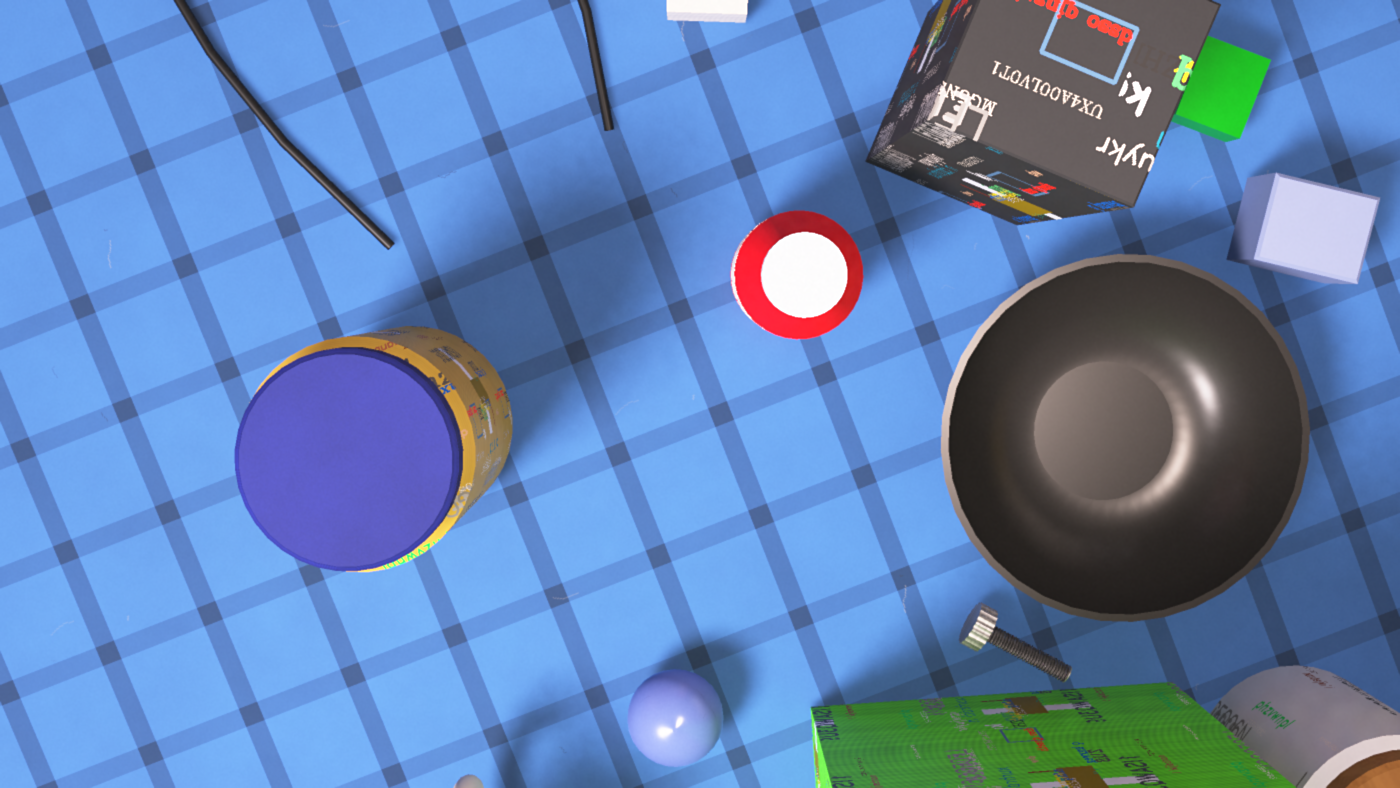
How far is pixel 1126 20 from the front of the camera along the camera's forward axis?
53.5 centimetres

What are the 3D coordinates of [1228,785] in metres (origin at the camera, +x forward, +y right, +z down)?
(0.602, 0.180, 0.134)

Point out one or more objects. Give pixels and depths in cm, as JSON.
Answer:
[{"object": "ball", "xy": [675, 718], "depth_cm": 71.0}]

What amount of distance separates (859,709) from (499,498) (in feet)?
0.575

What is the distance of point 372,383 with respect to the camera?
590mm

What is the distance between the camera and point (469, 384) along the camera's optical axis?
2.121 feet

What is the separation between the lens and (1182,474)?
739mm

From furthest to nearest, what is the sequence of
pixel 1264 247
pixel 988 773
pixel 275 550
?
1. pixel 275 550
2. pixel 1264 247
3. pixel 988 773

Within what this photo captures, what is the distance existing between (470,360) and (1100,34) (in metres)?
0.279

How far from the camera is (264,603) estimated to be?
0.746 metres

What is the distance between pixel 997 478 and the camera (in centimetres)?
73.3

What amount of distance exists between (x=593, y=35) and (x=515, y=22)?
0.109 feet

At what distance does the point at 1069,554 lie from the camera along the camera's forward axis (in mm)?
732

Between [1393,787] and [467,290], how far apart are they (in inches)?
15.87

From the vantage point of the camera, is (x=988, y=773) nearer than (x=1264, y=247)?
Yes

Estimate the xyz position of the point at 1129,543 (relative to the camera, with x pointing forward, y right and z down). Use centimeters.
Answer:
(73.6, 17.9, 6.2)

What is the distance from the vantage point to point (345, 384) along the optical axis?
590 mm

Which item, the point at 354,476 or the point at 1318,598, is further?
the point at 1318,598
